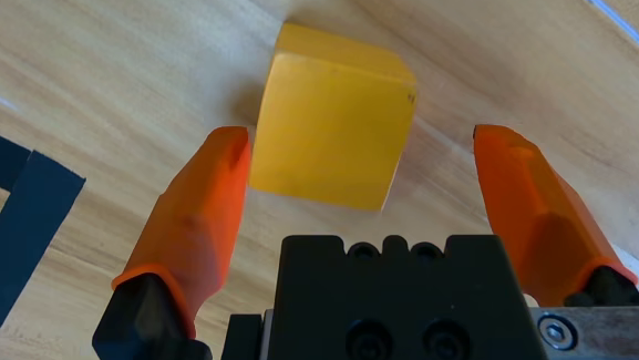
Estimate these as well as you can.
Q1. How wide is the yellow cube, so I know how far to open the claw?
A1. About 3.9 cm

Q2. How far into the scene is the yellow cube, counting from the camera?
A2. About 11.4 cm

